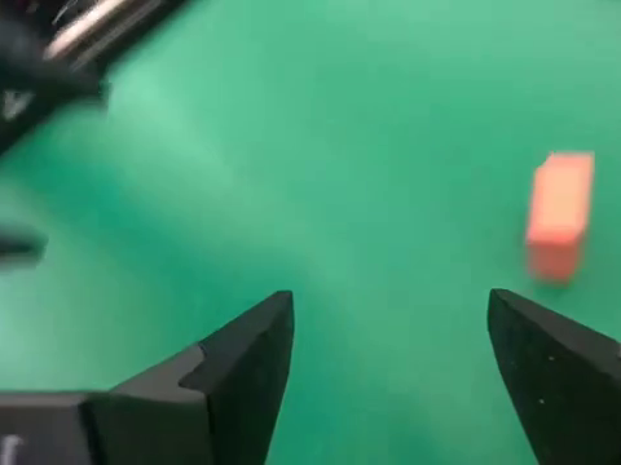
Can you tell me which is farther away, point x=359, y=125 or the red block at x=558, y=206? point x=359, y=125
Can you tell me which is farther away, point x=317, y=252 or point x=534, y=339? point x=317, y=252
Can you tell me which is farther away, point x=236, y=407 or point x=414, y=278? point x=414, y=278
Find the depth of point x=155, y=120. 31.9 cm
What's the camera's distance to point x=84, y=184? 31.3 cm
